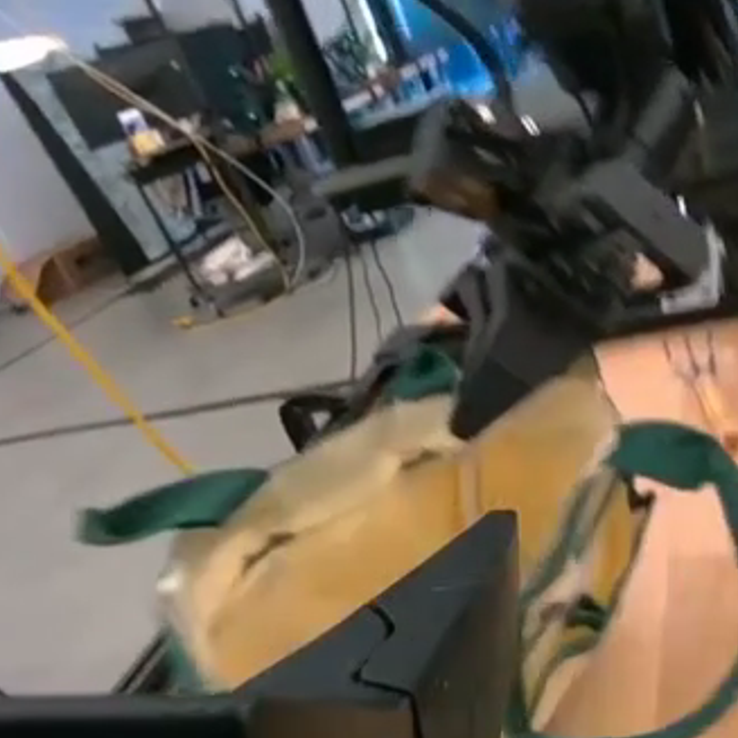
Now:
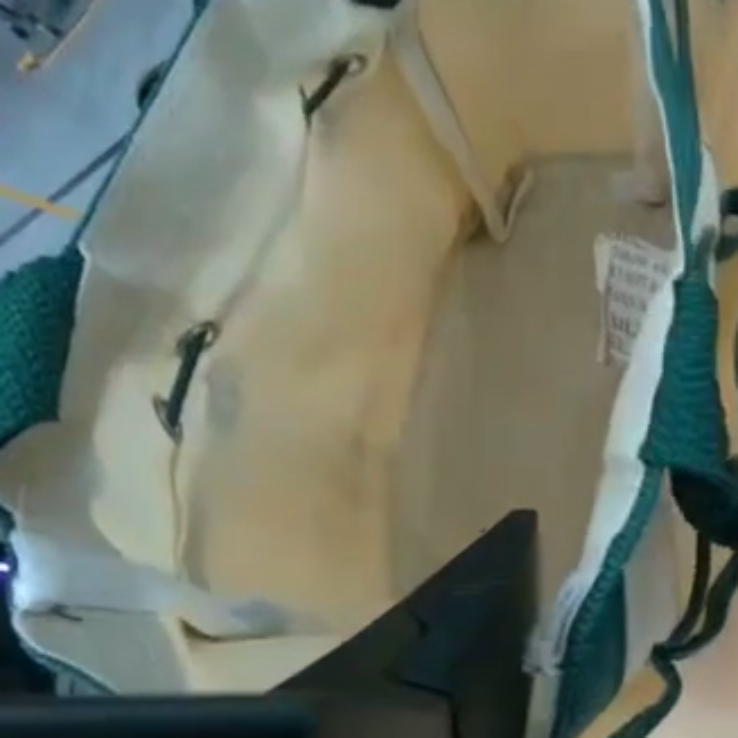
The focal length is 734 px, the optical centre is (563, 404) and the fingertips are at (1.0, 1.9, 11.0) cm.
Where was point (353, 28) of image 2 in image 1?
[444, 442]
